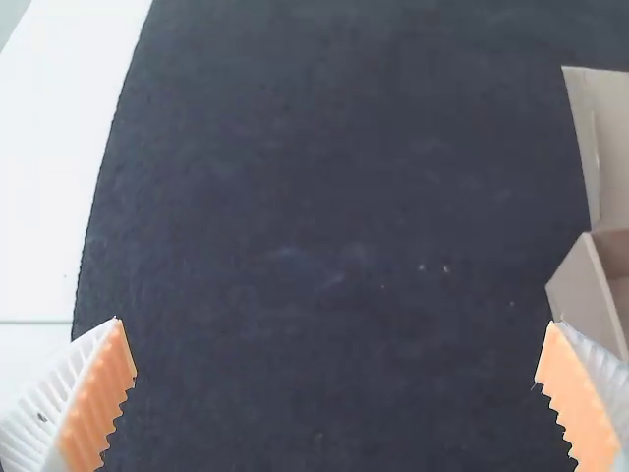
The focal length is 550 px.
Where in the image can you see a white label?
can't see any white label

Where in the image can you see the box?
(595, 289)

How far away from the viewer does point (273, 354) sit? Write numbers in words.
thirty-nine centimetres

